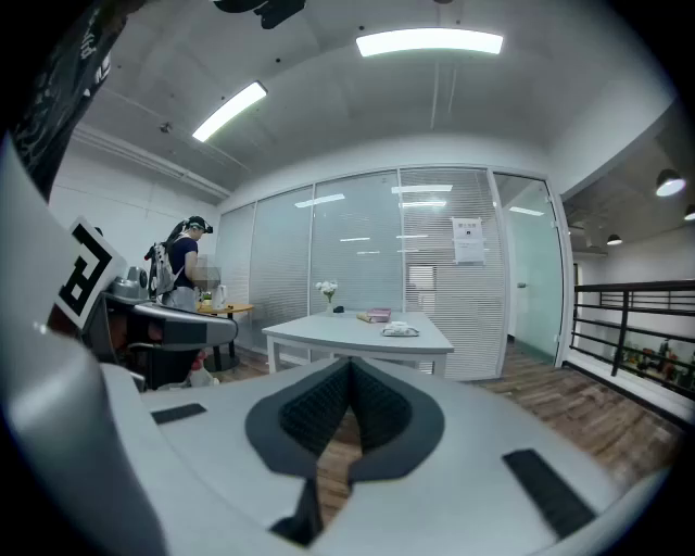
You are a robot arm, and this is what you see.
Prompt: Between pixel (337, 133) and the pack at (400, 329), what's the distance?
Response: roughly 9.3 feet

Prompt: I'd like to know the distance between pixel (241, 297) and pixel (258, 342).
Response: roughly 2.6 feet

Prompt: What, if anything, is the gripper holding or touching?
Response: The gripper is not holding or touching any object.

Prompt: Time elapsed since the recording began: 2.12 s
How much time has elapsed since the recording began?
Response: The elapsed time since the recording began is 2.12 s.

Prompt: Can you see whether pixel (291, 158) or the pack at (400, 329) is farther from the camera?
Response: pixel (291, 158)

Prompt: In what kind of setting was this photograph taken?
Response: An indoor office-like space

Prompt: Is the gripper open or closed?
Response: Partly open

